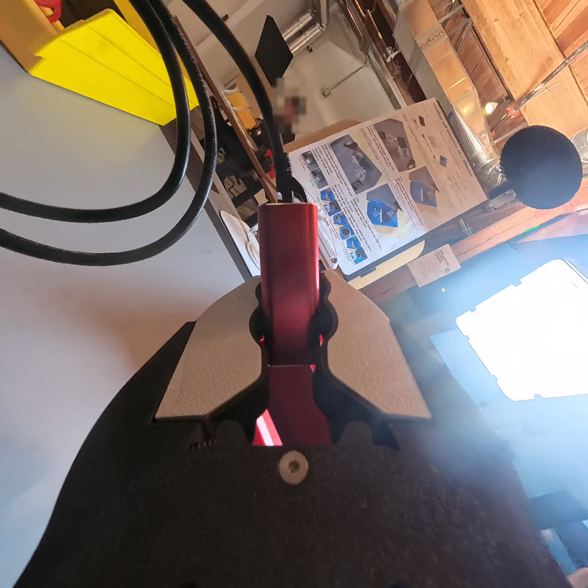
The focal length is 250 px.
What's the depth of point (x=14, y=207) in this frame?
96 millimeters
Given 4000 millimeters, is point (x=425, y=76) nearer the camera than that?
Yes
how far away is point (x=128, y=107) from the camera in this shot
357 millimeters
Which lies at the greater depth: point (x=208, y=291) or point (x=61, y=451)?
Point (x=208, y=291)
